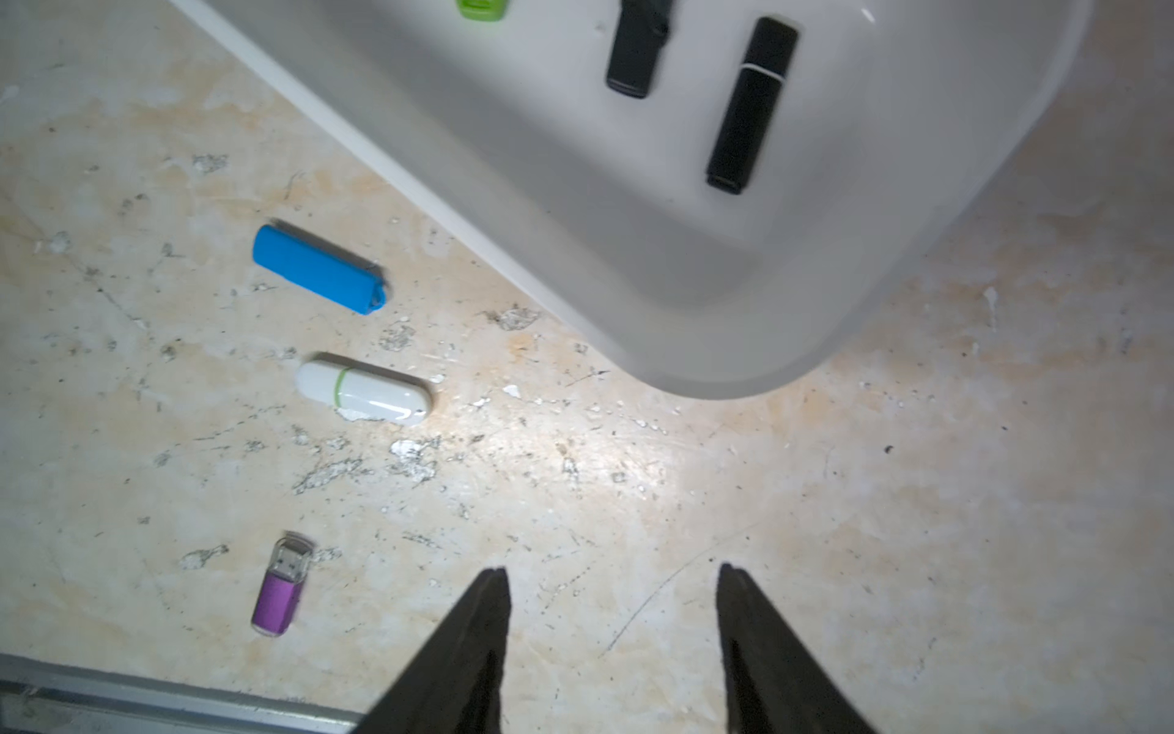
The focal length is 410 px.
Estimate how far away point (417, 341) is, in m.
0.187
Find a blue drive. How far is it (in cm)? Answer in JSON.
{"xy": [340, 281], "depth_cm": 17.4}
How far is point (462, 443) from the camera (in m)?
0.197
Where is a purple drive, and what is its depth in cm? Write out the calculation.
Location: (287, 569)
Edges: (265, 634), (298, 536)
Apparent span = √((298 - 265)² + (634 - 536)²) = 103 px
Actual span ≈ 5.2 cm
Depth = focal length · actual span / apparent span = 410 · 5.2 / 103 = 20.7 cm
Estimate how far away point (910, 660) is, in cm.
22.0
